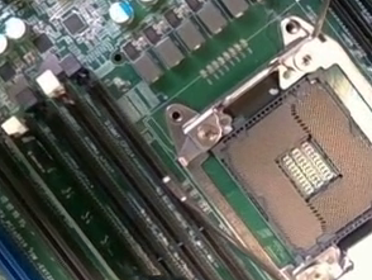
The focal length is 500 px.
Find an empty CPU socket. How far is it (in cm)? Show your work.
Position in the image: (316, 173)
Endpoints: (264, 109), (355, 229)
Apparent size = √((355 − 264)² + (229 − 109)²) = 151 px
Actual size ≈ 5.9 cm
Depth = focal length × actual size ÷ apparent size = 500 × 5.9 ÷ 151 = 19.5 cm
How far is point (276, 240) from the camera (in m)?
0.198
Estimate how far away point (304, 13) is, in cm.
19.4
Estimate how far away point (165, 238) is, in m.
0.200
